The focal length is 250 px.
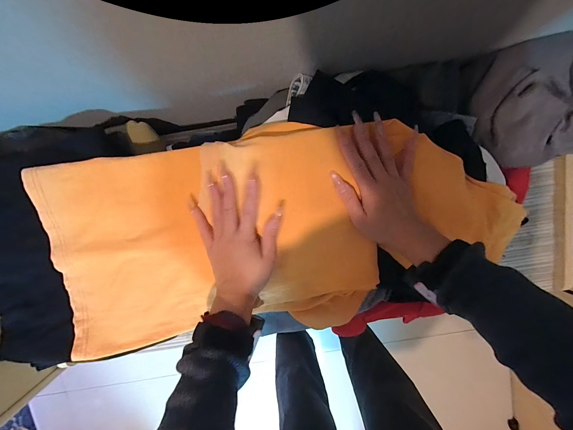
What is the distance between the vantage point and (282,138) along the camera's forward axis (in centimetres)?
28.4

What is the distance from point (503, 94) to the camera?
1.165ft

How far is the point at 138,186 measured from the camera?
0.32 meters

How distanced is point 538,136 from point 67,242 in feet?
2.27

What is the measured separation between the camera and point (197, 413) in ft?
0.74

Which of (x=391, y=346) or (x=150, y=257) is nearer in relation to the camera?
(x=150, y=257)

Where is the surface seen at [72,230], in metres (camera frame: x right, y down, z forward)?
(-0.280, 0.020, 0.326)

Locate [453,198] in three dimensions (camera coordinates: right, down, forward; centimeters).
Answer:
(24.8, -2.4, 36.9)

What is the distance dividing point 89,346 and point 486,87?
0.66 meters

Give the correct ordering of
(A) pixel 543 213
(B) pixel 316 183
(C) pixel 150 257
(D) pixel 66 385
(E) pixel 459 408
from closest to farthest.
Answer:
1. (B) pixel 316 183
2. (C) pixel 150 257
3. (A) pixel 543 213
4. (E) pixel 459 408
5. (D) pixel 66 385

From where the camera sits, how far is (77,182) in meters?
0.31

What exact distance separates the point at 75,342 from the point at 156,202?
218mm

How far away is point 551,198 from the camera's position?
1.448 ft

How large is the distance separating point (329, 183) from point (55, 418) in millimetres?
1550

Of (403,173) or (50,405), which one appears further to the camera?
(50,405)

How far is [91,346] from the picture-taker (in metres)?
0.34

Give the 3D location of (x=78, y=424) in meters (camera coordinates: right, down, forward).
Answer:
(-0.906, 0.914, 1.080)

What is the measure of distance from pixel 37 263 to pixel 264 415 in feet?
1.79

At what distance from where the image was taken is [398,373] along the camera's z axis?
0.56 meters

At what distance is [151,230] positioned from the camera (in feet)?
1.10

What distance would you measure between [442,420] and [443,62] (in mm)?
1126

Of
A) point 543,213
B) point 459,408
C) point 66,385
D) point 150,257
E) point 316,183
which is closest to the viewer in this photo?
point 316,183

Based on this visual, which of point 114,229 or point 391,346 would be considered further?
point 391,346
